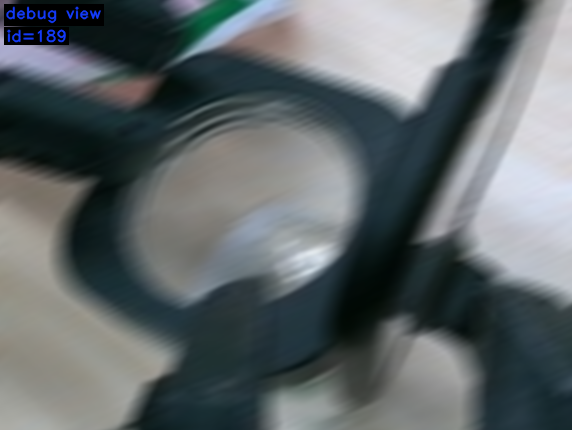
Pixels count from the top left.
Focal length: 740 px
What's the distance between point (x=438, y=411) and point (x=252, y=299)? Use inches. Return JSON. {"result_in": 5.6}
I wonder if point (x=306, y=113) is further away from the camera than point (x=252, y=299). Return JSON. {"result": true}
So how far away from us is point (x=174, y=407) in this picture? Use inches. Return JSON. {"result_in": 2.9}
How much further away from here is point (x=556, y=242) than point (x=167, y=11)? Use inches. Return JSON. {"result_in": 2.2}
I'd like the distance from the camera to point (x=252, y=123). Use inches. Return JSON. {"result_in": 7.3}
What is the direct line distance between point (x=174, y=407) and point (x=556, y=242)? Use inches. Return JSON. {"result_in": 7.7}
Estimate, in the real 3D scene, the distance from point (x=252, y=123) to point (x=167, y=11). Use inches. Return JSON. {"result_in": 1.3}
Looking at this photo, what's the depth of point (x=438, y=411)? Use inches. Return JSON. {"result_in": 8.8}
